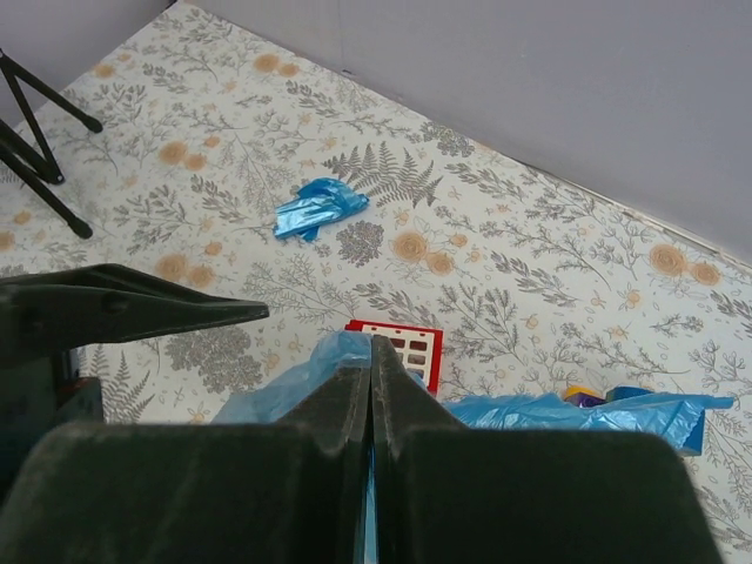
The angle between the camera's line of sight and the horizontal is 64°.
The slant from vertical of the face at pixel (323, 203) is 57°.
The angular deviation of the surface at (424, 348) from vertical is 89°.
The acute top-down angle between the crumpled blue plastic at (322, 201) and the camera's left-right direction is 26°.
